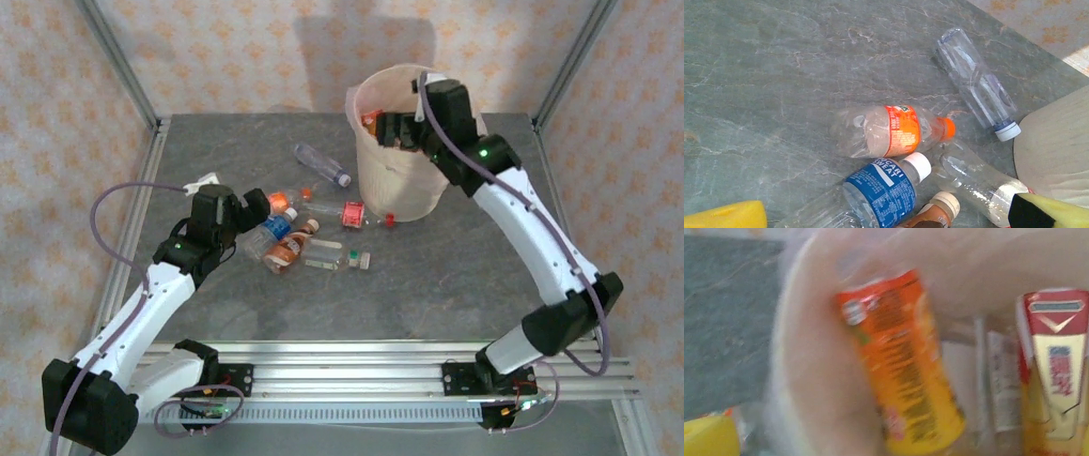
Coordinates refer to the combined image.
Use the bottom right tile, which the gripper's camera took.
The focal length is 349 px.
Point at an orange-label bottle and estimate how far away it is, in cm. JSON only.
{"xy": [902, 368], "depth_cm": 22.8}
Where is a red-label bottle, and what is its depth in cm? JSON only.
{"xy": [1058, 368], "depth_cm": 26.5}
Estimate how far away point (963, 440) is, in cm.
25.6
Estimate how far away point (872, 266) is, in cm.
26.8
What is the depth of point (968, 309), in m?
0.361
